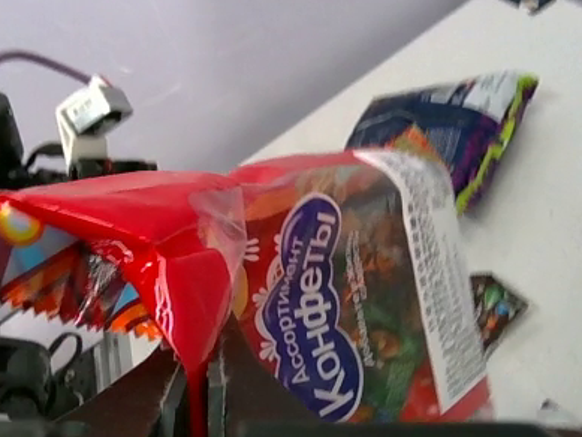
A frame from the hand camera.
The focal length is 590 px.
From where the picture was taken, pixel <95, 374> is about 74.3cm away.
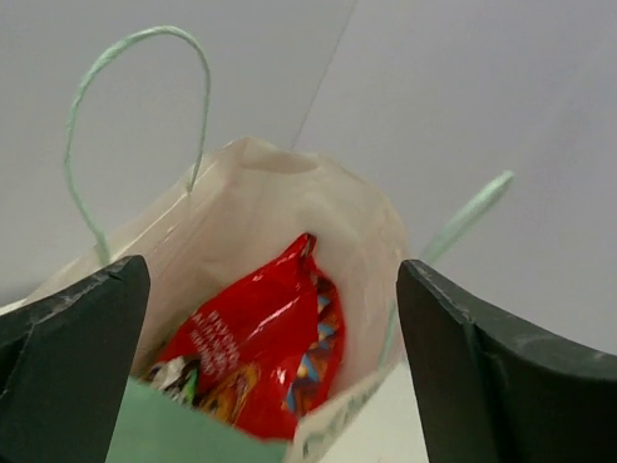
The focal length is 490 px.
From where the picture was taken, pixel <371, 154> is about 61.1cm away.
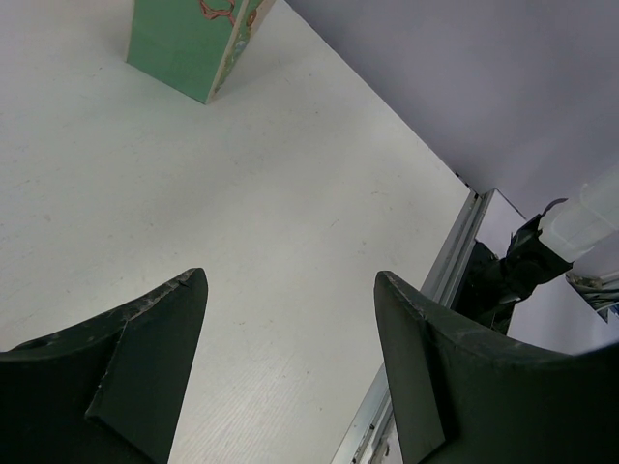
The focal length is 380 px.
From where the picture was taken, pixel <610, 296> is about 75.7cm away.
